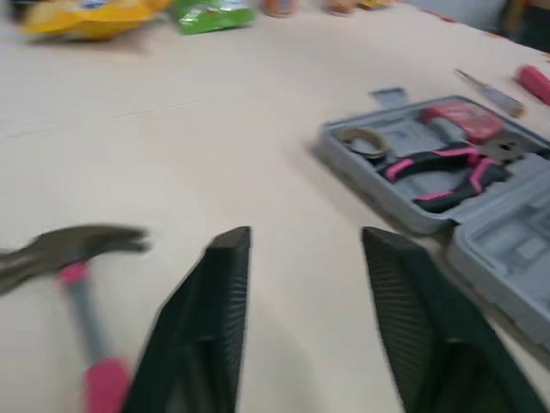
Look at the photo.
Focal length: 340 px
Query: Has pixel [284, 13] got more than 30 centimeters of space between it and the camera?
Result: Yes.
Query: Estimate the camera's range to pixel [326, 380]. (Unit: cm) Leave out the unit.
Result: 14.4
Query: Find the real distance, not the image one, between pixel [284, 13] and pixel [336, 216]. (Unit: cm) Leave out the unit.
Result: 47.2
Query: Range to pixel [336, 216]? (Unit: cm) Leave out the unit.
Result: 21.6
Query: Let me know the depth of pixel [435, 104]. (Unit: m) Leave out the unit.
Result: 0.340
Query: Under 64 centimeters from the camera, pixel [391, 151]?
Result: Yes.
